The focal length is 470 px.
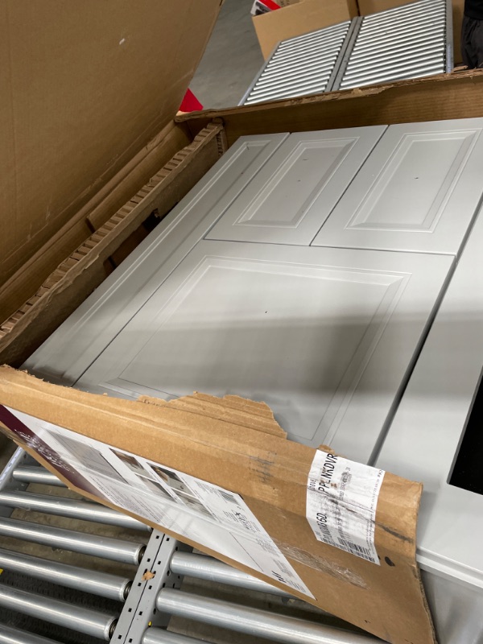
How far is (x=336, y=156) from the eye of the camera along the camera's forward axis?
106 cm

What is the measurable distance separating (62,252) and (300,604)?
97 centimetres

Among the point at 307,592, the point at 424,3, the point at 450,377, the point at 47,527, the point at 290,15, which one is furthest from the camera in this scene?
the point at 290,15

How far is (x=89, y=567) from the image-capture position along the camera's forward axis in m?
1.34

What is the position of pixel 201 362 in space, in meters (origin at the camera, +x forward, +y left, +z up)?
(0.77, 0.06, -0.07)

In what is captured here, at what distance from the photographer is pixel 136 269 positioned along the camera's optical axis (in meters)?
1.05

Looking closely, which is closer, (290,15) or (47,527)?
(47,527)

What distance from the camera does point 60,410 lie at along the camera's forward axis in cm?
61

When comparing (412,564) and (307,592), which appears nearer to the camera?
(412,564)

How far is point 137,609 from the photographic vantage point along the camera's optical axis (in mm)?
1000

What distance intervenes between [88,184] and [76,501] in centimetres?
81

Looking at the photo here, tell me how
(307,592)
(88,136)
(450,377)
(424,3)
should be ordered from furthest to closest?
(424,3) > (88,136) > (307,592) > (450,377)

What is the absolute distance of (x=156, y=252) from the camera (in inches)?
42.1

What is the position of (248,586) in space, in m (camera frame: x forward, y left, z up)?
(0.95, -0.01, -0.53)

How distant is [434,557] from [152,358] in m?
0.53

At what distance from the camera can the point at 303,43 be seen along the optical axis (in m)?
2.07

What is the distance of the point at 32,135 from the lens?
738 millimetres

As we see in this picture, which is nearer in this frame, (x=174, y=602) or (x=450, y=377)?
(x=450, y=377)

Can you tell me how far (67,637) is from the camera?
124 centimetres

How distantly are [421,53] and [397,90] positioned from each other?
712 mm

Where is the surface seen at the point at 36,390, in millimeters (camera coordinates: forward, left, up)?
(648, 281, -93)

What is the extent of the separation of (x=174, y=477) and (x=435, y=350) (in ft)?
1.24

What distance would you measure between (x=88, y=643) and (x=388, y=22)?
7.61ft
